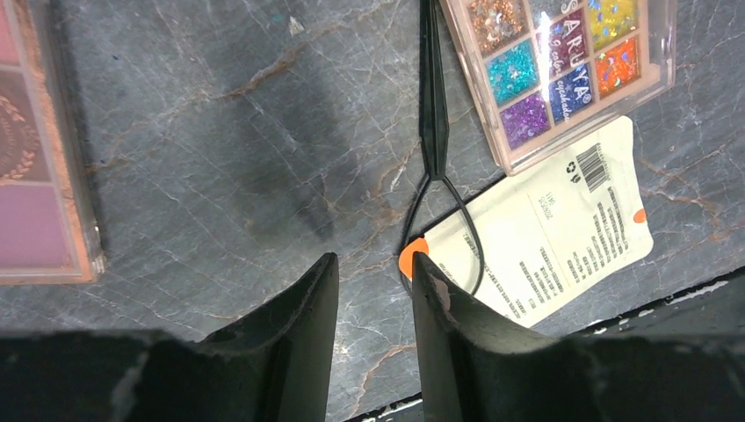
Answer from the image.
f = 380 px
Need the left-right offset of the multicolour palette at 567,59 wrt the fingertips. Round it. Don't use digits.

right: three inches

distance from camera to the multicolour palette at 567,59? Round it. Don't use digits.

five inches

